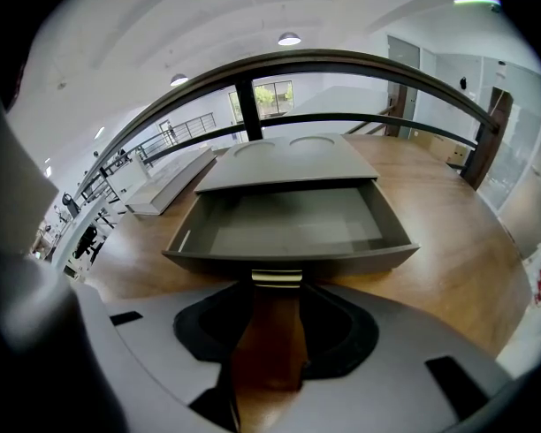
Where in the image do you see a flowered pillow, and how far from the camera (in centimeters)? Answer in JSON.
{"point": null, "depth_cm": null}
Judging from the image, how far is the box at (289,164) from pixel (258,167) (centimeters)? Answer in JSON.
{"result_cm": 4.5}
